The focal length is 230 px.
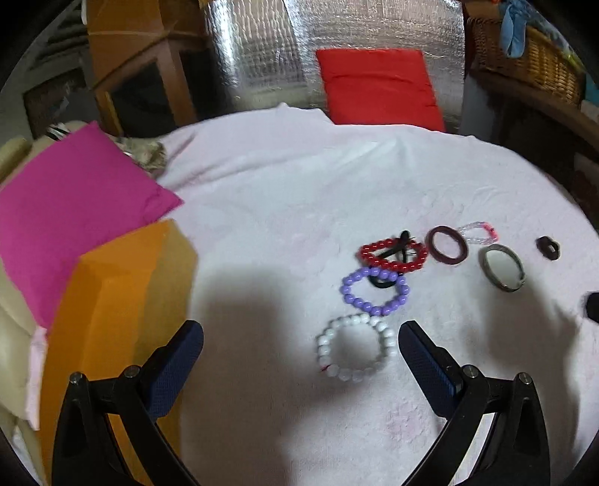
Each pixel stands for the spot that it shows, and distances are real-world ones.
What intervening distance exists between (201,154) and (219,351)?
16.98 inches

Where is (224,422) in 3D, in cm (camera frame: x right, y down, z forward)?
(-5.7, 12.7, 13.5)

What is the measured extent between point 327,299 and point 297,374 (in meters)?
0.072

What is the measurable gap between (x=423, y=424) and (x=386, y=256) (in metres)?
0.158

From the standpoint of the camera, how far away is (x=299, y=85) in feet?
2.319

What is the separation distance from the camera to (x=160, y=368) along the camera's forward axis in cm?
6.7

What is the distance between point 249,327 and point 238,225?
0.484 ft

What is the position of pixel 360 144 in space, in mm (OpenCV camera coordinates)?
(130, -237, 430)

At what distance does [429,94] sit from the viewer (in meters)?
0.538

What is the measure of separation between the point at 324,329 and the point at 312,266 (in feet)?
0.224

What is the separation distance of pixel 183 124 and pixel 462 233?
2.831ft

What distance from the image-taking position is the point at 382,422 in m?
0.123

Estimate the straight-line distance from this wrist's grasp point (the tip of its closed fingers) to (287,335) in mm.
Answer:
61

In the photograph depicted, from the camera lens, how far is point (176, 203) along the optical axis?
1.270ft

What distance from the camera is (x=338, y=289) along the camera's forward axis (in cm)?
20.7

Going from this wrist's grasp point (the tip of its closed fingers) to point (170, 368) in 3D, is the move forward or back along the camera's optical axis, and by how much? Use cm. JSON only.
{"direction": "back", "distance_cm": 5.8}

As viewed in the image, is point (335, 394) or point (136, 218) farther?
point (136, 218)

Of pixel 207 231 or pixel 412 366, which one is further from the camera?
pixel 207 231

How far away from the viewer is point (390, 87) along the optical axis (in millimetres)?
544

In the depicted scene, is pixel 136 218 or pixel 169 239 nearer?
pixel 169 239

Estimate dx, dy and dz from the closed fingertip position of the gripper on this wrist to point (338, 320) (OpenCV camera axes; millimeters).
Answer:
(34, 19, 55)

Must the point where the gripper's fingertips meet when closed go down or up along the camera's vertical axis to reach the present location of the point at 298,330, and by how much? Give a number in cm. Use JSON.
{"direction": "down", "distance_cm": 2.6}

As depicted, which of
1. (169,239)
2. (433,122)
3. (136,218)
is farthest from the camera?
(433,122)

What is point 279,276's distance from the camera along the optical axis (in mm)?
225

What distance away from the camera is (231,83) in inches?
27.47

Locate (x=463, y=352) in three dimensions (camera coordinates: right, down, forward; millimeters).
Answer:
(134, 78, 141)

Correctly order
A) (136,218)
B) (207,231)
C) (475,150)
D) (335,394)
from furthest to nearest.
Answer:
(475,150), (136,218), (207,231), (335,394)
